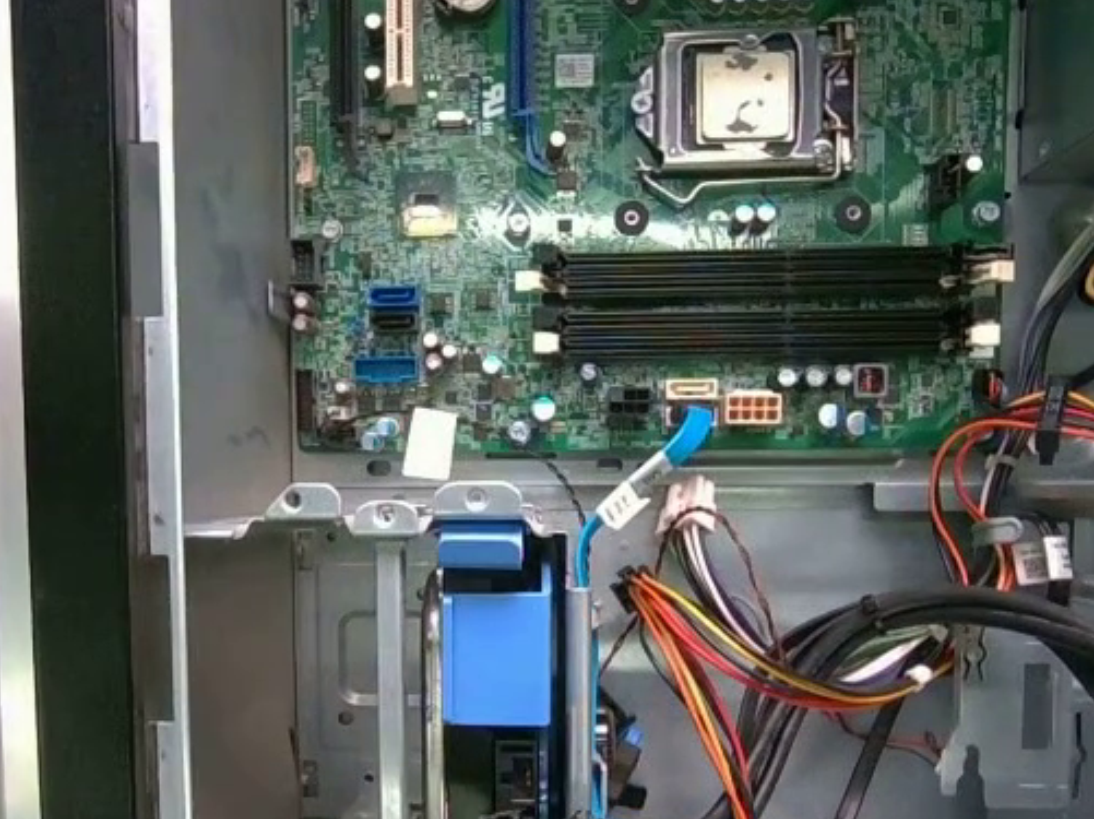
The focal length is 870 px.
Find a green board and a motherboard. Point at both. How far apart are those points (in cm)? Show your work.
Green board: pixel (931, 53), depth ≈ 29.5 cm
Motherboard: pixel (588, 217), depth ≈ 30.7 cm
Gap across the image ≈ 12.9 cm
Depth gap = 30.7 − 29.5 = 1.2 cm
Straight-line distance = √(gap across the image² + depth gap²) = √(12.9² + 1.2²) = 13.0 cm
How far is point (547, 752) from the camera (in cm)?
17.9
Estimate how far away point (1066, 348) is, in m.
0.306
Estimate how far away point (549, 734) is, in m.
0.179
